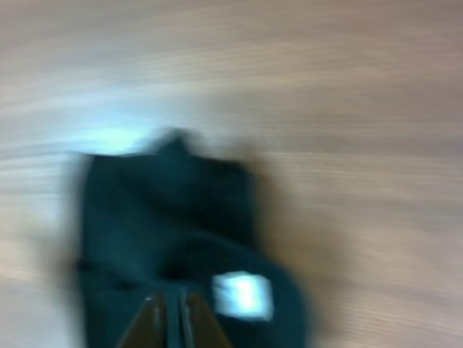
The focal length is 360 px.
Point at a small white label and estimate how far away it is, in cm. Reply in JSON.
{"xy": [242, 289], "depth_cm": 26.6}
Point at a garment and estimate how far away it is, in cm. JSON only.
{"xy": [167, 224], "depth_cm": 27.6}
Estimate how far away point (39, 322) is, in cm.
39.3
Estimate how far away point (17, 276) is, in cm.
41.2
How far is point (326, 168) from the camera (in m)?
0.276
